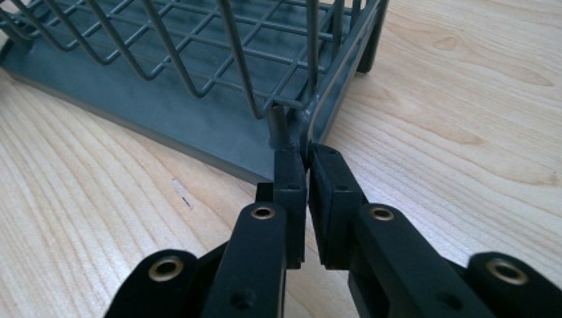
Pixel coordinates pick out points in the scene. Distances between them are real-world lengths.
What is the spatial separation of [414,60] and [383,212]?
0.445ft

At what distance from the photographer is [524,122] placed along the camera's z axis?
5.63 inches

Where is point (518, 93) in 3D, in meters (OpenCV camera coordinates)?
(0.127, -0.035, 0.152)

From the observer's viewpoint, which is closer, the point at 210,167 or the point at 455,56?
the point at 210,167

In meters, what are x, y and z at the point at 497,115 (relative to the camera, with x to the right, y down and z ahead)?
(0.111, -0.022, 0.146)

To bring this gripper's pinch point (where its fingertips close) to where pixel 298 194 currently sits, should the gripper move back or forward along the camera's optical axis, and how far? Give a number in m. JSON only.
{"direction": "back", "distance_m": 0.037}

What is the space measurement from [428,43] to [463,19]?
0.033 m

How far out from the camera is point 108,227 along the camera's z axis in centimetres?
13.7

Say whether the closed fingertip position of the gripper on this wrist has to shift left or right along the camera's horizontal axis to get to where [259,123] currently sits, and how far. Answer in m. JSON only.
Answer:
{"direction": "left", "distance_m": 0.018}

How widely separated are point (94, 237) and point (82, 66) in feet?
0.351

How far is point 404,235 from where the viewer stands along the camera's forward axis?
0.063 m

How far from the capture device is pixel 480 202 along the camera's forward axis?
0.411ft

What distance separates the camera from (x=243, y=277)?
2.03 inches

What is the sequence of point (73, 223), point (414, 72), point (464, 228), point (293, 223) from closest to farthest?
point (293, 223) < point (464, 228) < point (73, 223) < point (414, 72)

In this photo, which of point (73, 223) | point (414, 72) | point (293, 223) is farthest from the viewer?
point (414, 72)

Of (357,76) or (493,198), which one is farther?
(357,76)

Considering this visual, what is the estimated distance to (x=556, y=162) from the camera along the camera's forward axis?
0.131 metres

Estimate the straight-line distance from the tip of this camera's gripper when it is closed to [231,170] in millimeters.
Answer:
38

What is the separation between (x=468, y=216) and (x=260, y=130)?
96 millimetres

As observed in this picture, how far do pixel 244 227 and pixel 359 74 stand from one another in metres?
0.136

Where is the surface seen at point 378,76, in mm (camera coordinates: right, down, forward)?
(58, -49, 169)

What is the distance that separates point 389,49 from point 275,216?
15.4 centimetres

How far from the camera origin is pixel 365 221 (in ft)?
0.222

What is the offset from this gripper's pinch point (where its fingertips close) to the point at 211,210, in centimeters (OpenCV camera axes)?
(-4.1, 1.8, 2.4)

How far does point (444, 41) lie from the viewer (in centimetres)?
17.8

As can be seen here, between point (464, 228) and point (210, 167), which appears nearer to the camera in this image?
point (464, 228)

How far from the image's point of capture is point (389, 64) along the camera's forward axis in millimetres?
173
